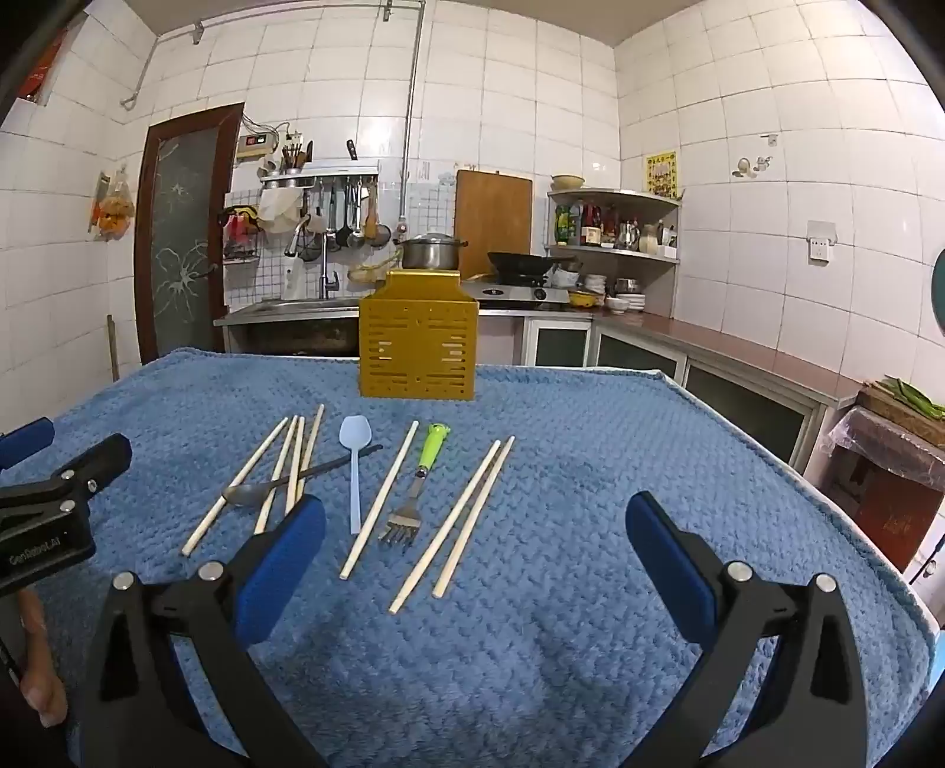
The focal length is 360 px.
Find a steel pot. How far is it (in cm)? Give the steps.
Position in the image: (434, 249)
Edges: (402, 250), (458, 251)
Apparent size = √((458 - 402)² + (251 - 250)²) = 56 px
Real size ≈ 23.4 cm
Distance = focal length × real size / apparent size = 360 × 23.4 / 56 = 150.4 cm
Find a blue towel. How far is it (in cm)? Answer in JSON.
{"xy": [553, 654], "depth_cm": 15.0}
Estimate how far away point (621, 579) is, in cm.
20.0
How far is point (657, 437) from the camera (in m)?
0.403
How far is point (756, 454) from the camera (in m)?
0.352
